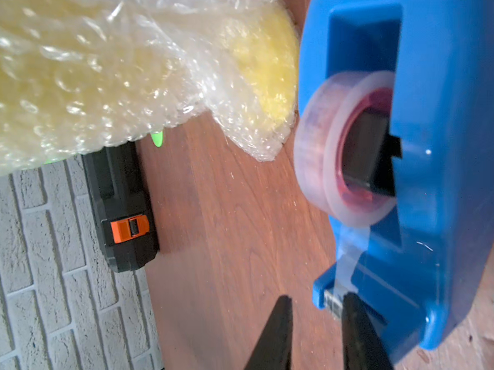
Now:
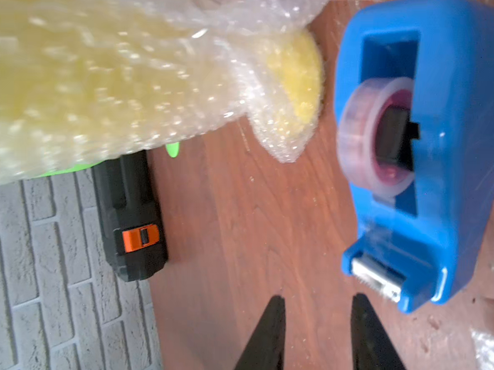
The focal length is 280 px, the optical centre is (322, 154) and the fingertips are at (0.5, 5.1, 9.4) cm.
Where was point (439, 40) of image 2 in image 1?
[429, 21]
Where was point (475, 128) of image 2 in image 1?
[476, 140]
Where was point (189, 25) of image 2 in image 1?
[99, 1]
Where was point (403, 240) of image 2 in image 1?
[382, 272]
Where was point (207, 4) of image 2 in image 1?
out of view
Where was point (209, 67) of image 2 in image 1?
[142, 55]
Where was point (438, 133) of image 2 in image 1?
[424, 149]
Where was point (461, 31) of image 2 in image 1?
[461, 8]
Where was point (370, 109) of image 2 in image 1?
[335, 113]
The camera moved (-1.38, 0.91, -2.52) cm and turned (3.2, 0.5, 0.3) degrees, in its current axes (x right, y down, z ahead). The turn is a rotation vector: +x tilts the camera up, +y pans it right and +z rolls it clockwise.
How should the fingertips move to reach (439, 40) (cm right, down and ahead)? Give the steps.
Match in image 1: (429, 21)
Lens distortion: small
Without the rotation = (429, 21) rotated by (-3.2, -0.5, -0.3) degrees = (423, 40)
Parallax in x = 423 - 439 = -16 px
Pixels from centre = 423 - 322 = 101 px
Depth = (focal length × move right - pixels from centre × move ahead) / parallax = (280 × (-1.38) - 101 × (-2.52)) / (-16) = (-386.4 - (-254.52)) / (-16) = -131.88 / (-16) = 8.2 cm
Right of the camera ≈ 3.4 cm
Down from the camera ≈ -3.1 cm
From the fingertips = (right, down, depth) - fingertips = (3.4, -3.1, 8.2) - (0.5, 5.1, 9.4) = (2.9, -8.2, -1.2) cm
Between the fingers? no
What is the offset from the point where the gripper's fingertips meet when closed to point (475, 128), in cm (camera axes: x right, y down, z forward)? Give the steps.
Match in image 1: (476, 140)
Lens distortion: small
Without the rotation = (476, 140) rotated by (-3.2, -0.5, -0.3) degrees = (473, 155)
Parallax in y = 155 - 128 = 27 px
Pixels from centre = 155 - 154 = 1 px
Depth = (focal length × move down - pixels from centre × move ahead) / parallax = (280 × 0.91 - 1 × (-2.52)) / 27 = (254.8 - (-2.52)) / 27 = 257.32 / 27 = 9.5 cm
Right of the camera = (x - centre x) × depth / focal length = (475 - 322) × 9.5 / 280 = 5.2 cm
Down from the camera = (y - centre y) × depth / focal length = (128 - 154) × 9.5 / 280 = -0.9 cm
From the fingertips = (right, down, depth) - fingertips = (5.2, -0.9, 9.5) - (0.5, 5.1, 9.4) = (4.7, -6.0, 0.1) cm
Between the fingers? no
